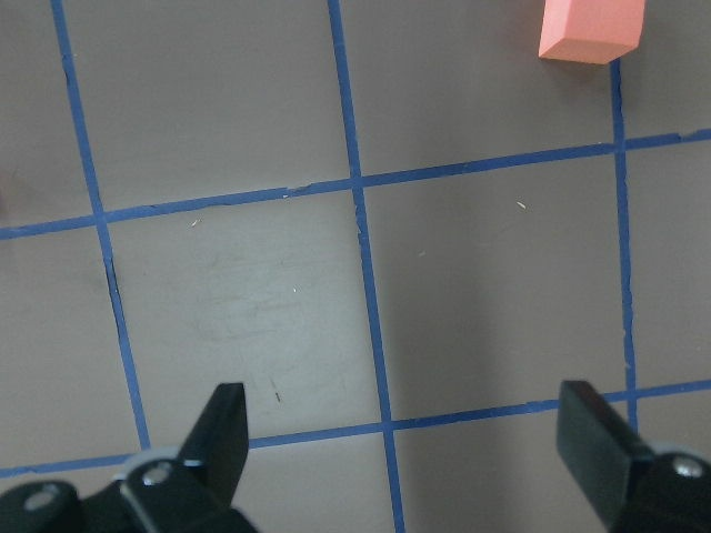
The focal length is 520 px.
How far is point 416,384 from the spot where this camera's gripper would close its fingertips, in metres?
0.354

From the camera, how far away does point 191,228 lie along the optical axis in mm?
478

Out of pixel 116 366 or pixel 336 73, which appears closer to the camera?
pixel 336 73

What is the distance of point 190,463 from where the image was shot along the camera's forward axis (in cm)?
10.8

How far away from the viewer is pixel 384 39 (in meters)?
0.451

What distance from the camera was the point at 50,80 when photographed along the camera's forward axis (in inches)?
17.98

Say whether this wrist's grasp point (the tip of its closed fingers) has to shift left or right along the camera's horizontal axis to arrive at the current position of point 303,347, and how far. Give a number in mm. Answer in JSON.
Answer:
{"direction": "left", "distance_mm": 69}

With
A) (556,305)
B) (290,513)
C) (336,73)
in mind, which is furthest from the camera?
(290,513)

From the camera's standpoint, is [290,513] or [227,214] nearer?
[227,214]

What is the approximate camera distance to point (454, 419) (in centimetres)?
50.9

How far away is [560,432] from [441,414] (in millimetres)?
379

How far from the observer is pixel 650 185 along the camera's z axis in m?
0.472

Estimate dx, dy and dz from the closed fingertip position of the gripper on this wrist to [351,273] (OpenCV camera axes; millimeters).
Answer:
(-23, -30, 326)

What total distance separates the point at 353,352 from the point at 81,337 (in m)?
0.260

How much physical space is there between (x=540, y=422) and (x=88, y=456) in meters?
0.448

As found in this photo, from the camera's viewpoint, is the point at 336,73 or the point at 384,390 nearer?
the point at 336,73

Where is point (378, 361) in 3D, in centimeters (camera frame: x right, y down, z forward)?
(1.3, 9.3, 49.9)

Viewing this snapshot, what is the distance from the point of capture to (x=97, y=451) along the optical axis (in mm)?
514

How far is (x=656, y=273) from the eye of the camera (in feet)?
1.591

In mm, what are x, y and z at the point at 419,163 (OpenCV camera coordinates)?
(49, -91, 468)

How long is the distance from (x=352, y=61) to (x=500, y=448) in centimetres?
39.2

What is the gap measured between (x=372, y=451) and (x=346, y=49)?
0.378m

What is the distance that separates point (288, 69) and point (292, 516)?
1.420 feet

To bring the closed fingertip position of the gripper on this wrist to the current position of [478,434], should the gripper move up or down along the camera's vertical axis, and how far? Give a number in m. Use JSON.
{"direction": "down", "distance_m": 0.129}

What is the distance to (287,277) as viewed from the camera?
1.594 feet

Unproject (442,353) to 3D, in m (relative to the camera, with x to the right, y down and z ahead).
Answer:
(0.075, 0.085, 0.498)

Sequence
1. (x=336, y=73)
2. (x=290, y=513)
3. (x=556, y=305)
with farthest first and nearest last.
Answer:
(x=290, y=513) > (x=556, y=305) > (x=336, y=73)
